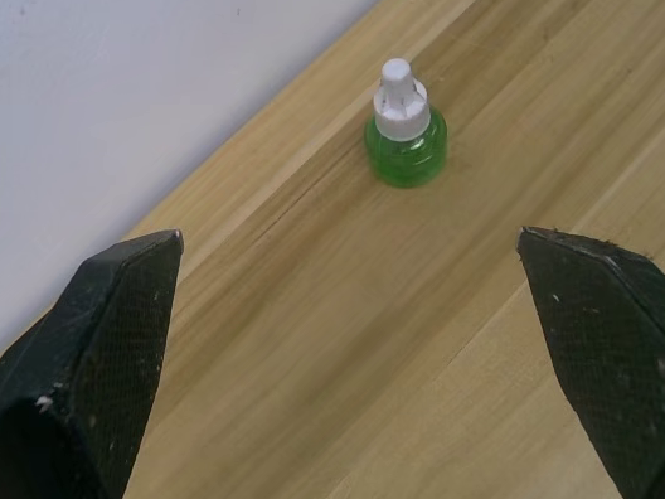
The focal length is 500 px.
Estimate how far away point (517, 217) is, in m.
0.272
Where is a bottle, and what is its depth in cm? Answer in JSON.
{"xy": [404, 132], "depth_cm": 26.5}
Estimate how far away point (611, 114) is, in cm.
28.1
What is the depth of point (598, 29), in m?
0.307
